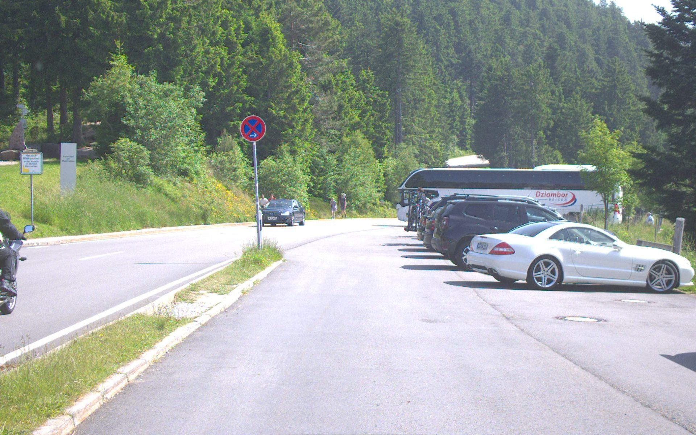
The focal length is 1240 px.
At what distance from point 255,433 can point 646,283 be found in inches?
663

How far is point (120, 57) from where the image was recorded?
78487 mm

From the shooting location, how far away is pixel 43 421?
7.82 metres

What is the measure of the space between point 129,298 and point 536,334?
641cm

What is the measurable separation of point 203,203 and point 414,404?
62.0 m

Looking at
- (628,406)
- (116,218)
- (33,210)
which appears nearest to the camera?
(628,406)

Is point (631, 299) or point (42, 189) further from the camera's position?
point (42, 189)

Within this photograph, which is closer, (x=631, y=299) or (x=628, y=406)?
(x=628, y=406)

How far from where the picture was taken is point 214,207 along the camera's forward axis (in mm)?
69644

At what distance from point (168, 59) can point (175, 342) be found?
6739cm

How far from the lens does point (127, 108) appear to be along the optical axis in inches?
2777

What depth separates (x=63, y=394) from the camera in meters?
8.59

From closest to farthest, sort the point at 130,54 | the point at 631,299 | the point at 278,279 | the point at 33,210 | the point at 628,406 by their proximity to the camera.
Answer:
1. the point at 628,406
2. the point at 631,299
3. the point at 278,279
4. the point at 33,210
5. the point at 130,54

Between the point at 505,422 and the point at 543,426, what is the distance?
1.13 ft

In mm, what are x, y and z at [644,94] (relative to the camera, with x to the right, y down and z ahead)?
(8838, -3472, 36729)

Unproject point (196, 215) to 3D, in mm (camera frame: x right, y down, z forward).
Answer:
(-7861, 109, 65547)

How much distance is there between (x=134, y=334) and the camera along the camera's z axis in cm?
1284

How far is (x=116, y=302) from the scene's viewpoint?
17568 millimetres

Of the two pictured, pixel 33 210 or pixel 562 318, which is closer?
pixel 562 318

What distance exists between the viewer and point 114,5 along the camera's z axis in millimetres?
76412

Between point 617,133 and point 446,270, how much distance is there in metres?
18.8

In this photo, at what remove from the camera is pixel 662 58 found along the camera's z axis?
37.6 m

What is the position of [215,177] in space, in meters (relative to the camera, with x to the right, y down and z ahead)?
(-8.17, -2.24, 78.12)
